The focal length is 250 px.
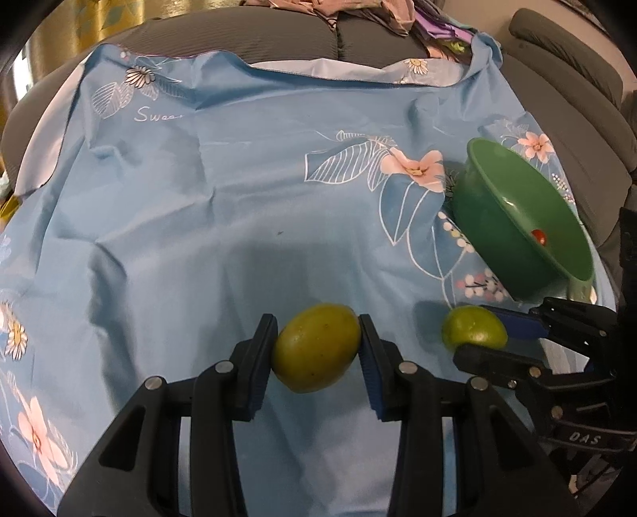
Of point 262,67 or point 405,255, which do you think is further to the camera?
point 262,67

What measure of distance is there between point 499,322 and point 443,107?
1.753 ft

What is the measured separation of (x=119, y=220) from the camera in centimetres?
14.9

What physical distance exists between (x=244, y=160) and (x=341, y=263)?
14.1cm

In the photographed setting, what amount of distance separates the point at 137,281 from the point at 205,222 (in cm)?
7.5

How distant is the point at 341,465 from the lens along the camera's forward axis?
11.0 cm

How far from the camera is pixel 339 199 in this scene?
21.9 cm

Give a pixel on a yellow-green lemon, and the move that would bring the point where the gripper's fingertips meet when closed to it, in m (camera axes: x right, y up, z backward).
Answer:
[317,347], offset (-0.001, 0.000, 0.039)

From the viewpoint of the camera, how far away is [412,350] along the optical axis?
0.507 ft

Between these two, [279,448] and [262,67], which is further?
[262,67]

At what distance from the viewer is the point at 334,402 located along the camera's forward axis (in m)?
0.133

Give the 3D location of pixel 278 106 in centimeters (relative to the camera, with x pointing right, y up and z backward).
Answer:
(-6.5, 24.5, -33.0)

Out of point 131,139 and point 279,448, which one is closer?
point 279,448

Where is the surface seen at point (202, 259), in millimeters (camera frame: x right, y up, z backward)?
(-90, 1, -174)

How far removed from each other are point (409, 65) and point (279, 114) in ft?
1.144

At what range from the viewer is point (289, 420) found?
0.124 metres

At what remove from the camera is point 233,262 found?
0.580 ft

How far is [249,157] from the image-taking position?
226mm
